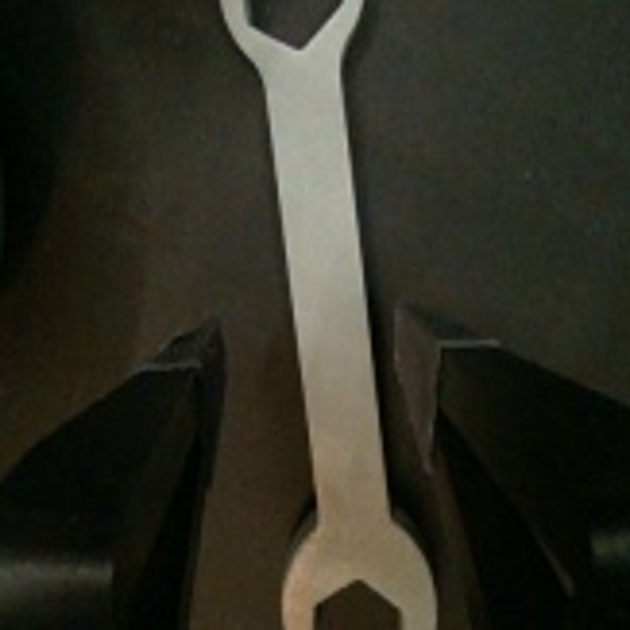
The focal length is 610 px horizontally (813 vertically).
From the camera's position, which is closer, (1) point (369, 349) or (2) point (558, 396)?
(2) point (558, 396)

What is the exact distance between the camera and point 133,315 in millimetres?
161

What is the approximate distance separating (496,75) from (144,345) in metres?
0.10

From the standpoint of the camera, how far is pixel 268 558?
0.550ft

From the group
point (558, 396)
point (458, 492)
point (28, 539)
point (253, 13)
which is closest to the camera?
point (28, 539)

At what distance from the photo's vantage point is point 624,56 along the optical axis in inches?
5.73

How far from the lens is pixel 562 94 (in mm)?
147

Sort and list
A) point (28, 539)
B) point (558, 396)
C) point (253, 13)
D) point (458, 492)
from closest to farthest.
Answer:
point (28, 539), point (558, 396), point (458, 492), point (253, 13)

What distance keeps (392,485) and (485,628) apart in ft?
0.18

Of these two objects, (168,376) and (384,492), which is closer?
(168,376)

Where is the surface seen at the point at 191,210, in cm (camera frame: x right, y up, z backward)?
(-3.2, 2.0, -15.6)

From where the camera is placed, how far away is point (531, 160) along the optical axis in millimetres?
150

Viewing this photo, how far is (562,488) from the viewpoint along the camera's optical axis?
0.08 m

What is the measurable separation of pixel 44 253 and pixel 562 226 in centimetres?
13.4

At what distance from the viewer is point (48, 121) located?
0.507ft

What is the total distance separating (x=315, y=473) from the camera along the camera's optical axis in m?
0.16

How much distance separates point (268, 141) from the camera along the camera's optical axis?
0.15 meters

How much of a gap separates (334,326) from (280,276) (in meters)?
0.02

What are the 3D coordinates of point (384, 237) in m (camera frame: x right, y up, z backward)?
(0.017, 0.015, -0.155)

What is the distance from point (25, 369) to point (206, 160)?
0.07 metres

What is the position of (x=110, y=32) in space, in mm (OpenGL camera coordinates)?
(-53, 55, -151)

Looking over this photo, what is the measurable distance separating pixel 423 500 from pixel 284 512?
0.121 feet

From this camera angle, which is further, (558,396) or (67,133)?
(67,133)
